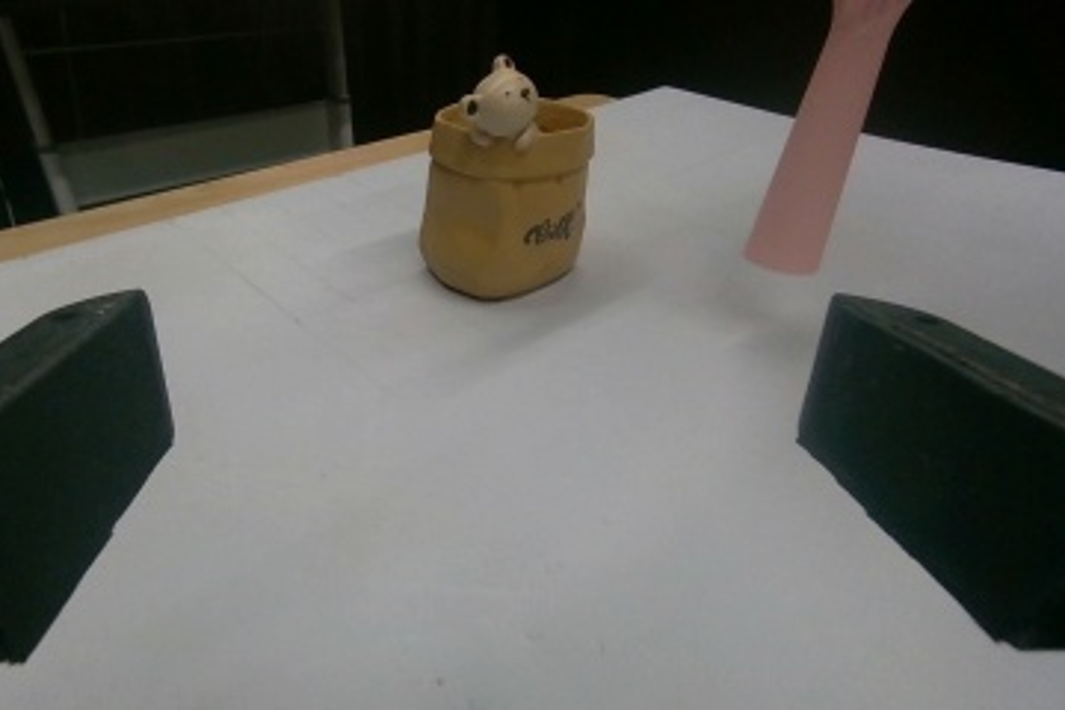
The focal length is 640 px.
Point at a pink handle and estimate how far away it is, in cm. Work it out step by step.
Position in the image: (812, 158)
Edges: (795, 120), (857, 141)
Size in the image = √((857 − 795)² + (141 − 120)²) = 65 px
True size ≈ 2.5 cm
Depth = focal length × true size ÷ size in the image = 640 × 2.5 ÷ 65 = 24.6 cm
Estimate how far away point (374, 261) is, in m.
0.34
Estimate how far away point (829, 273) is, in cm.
34.5
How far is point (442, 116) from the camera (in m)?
0.29
